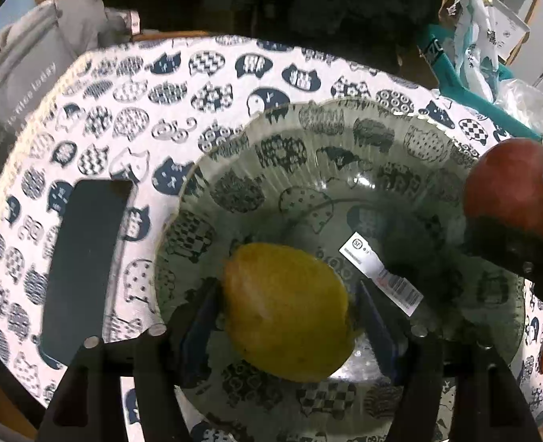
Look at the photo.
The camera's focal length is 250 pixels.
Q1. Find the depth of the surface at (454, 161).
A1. 15.0cm.

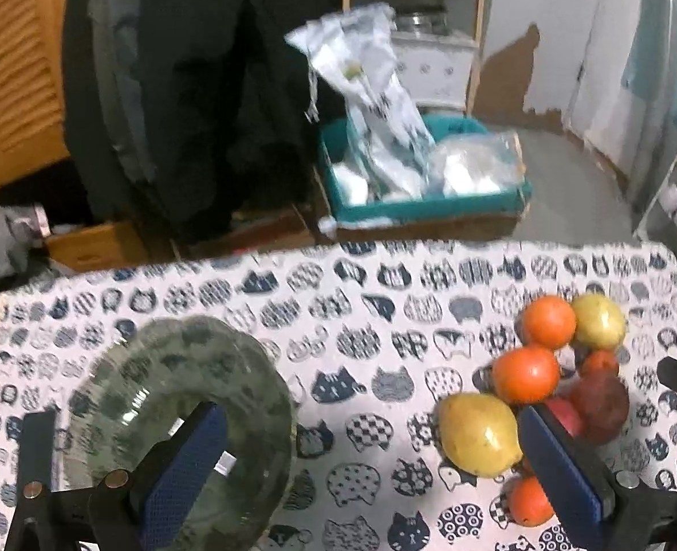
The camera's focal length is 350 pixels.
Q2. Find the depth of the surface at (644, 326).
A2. 34.1cm.

